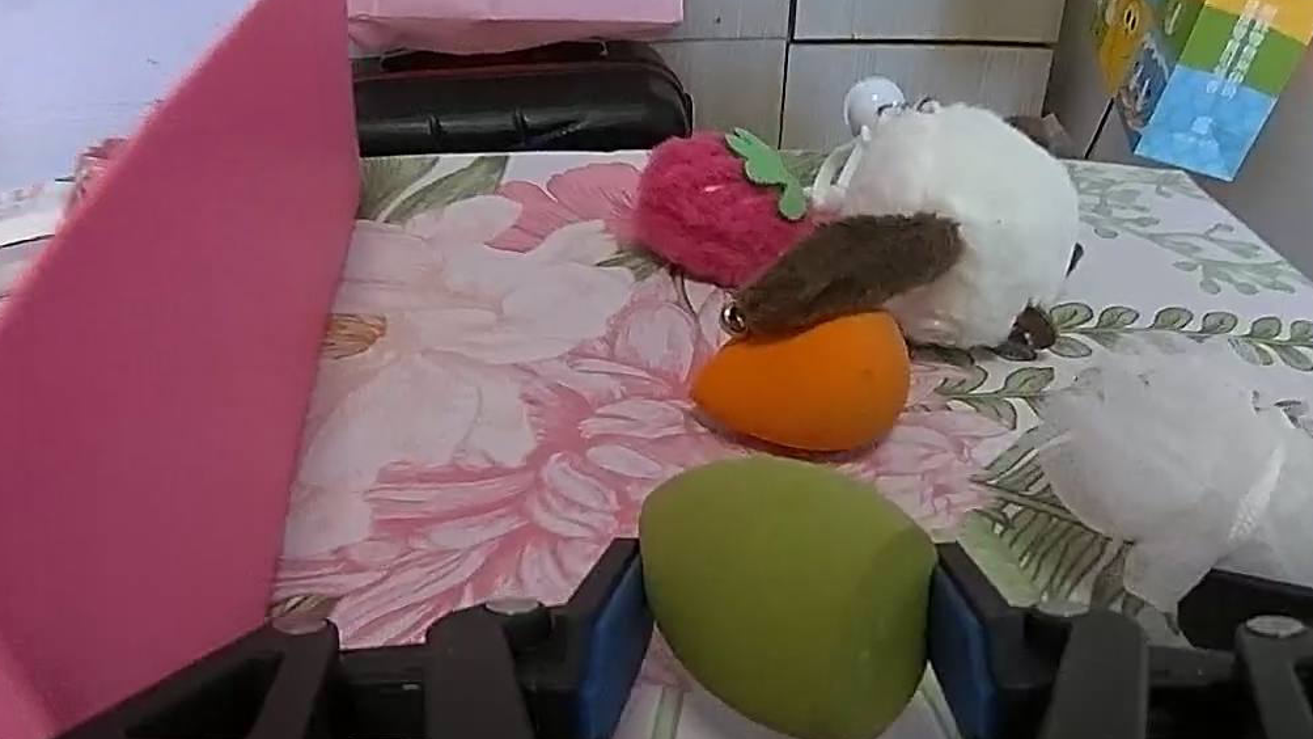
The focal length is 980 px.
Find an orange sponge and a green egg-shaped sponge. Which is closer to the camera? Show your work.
Orange sponge: at (829, 387), depth ~ 23.0 cm
Green egg-shaped sponge: at (784, 582), depth ~ 12.7 cm
Compare the depths: 12.7 < 23.0
Closer to the camera: green egg-shaped sponge
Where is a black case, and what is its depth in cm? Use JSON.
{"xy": [596, 97], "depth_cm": 80.3}
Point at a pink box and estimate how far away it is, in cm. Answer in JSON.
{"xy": [29, 55], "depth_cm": 26.9}
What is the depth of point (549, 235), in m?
0.327
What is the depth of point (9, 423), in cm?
8.2
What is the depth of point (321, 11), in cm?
25.6
